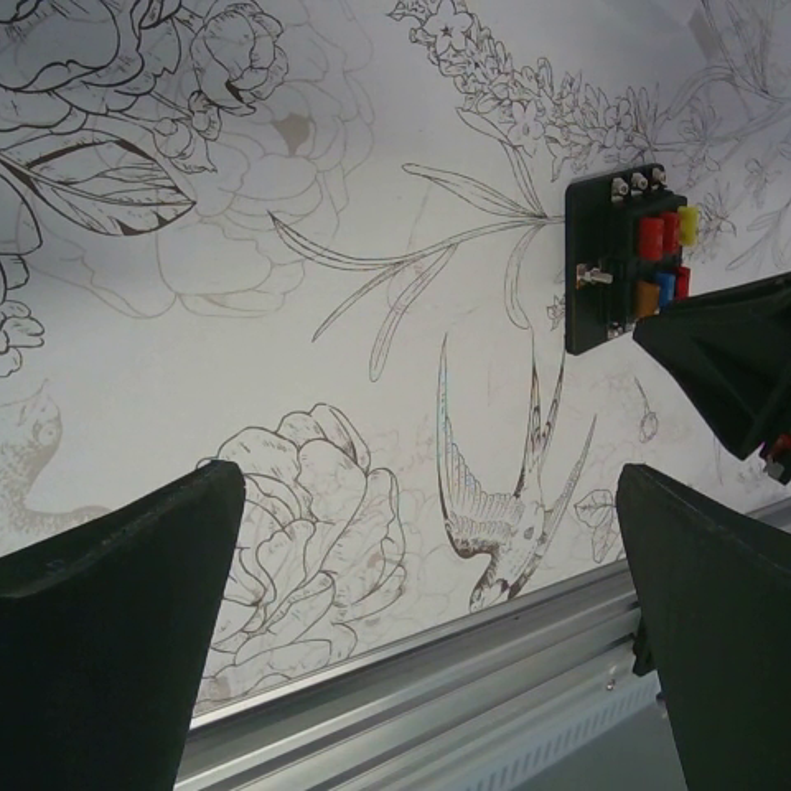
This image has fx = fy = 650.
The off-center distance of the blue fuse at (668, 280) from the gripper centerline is 12.1 cm right.
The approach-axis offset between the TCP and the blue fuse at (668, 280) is 16.6 cm.
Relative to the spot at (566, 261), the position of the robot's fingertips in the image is lower.
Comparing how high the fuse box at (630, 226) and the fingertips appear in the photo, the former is higher.
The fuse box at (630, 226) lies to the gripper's right.
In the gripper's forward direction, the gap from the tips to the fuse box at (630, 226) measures 17.8 cm.
